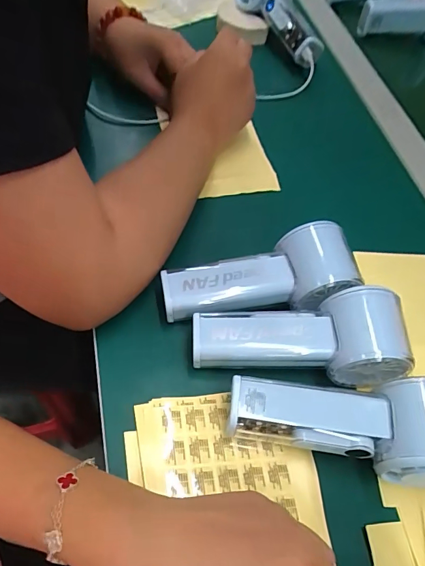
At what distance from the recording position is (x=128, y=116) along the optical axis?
0.470 m

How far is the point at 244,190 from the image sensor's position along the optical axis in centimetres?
42.7

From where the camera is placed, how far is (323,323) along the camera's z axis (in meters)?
0.298

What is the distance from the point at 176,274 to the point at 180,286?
1.0 cm

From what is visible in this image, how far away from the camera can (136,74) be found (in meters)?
0.481

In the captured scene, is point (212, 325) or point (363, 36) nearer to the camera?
point (212, 325)

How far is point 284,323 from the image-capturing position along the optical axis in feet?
0.980

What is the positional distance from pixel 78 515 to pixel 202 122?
14.66 inches

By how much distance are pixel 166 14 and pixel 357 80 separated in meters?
0.287

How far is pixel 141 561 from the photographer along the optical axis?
154 millimetres

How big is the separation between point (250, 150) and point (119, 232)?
235 millimetres

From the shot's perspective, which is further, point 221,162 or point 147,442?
point 221,162

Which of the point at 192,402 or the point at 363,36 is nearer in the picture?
the point at 192,402

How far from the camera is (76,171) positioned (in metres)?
0.242

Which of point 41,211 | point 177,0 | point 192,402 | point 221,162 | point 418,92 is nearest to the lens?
point 41,211

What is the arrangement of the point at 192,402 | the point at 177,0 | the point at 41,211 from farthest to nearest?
1. the point at 177,0
2. the point at 192,402
3. the point at 41,211

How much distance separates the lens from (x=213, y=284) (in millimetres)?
313

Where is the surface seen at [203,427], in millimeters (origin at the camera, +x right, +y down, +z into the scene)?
(-6, 102, 269)

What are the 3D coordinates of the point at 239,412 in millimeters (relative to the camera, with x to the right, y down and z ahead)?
(17, 85, 253)

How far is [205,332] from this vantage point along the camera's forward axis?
0.955 feet

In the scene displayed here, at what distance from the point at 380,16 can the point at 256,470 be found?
62.4cm

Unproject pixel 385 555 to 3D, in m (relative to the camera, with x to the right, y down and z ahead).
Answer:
(0.108, 0.171, 0.240)

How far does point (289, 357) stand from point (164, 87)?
0.350 metres
